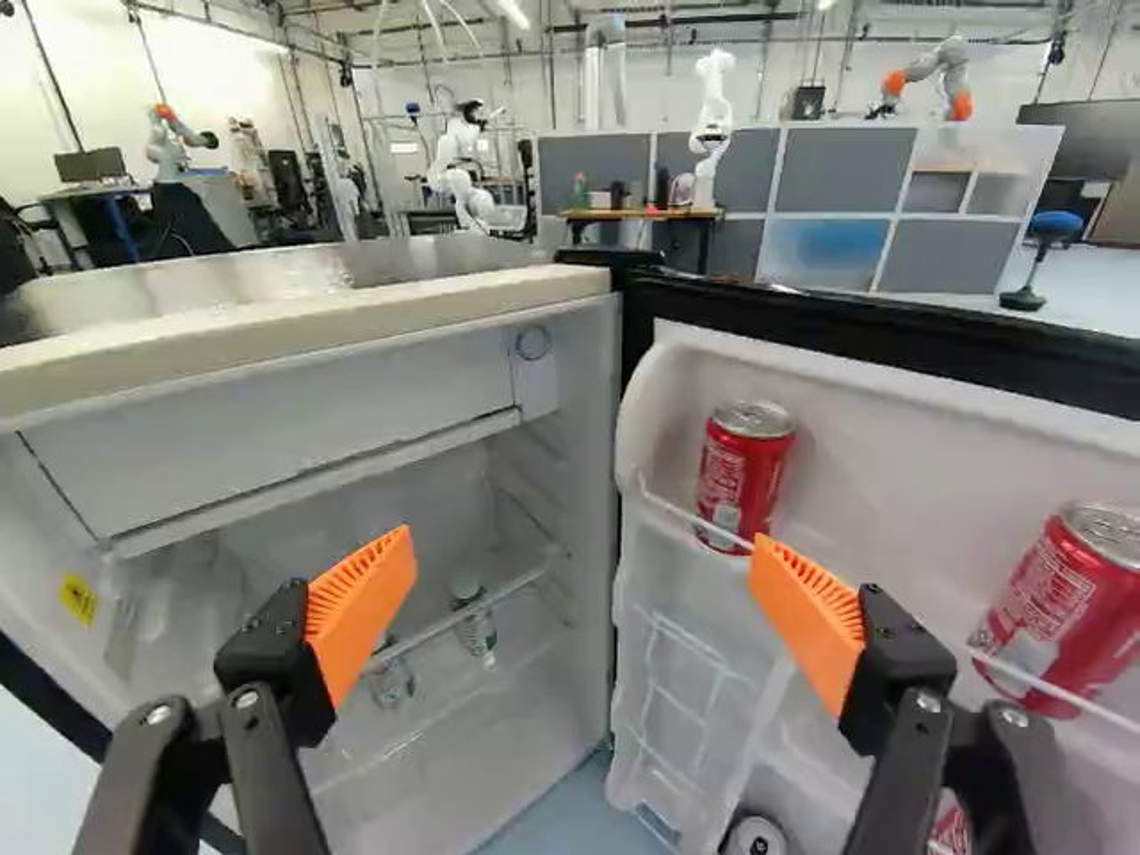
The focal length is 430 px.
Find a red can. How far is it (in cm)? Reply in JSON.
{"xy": [743, 460], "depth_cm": 27.0}
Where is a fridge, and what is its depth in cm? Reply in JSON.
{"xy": [305, 337], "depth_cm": 24.6}
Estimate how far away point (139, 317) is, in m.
0.244
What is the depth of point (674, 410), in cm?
33.5
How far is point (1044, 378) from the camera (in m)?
0.202
